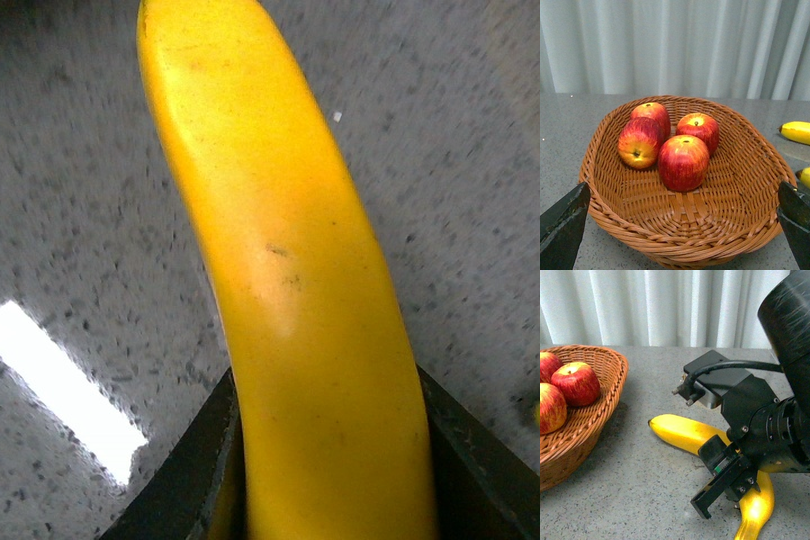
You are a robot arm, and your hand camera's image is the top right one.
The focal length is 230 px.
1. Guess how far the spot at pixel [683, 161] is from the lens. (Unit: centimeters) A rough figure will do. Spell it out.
Twenty-seven centimetres.
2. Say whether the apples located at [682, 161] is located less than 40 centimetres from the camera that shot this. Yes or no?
Yes.
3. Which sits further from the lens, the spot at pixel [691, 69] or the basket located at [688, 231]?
The spot at pixel [691, 69].
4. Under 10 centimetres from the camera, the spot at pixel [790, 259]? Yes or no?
No.
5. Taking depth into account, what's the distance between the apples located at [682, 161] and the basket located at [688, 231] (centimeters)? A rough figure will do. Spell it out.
Eight centimetres.
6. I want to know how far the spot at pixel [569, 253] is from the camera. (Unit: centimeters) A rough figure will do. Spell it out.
Eight centimetres.
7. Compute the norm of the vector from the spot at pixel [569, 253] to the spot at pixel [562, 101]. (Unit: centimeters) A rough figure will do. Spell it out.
Fifty-nine centimetres.
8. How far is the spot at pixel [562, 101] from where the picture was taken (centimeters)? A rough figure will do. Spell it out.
Fifty-nine centimetres.
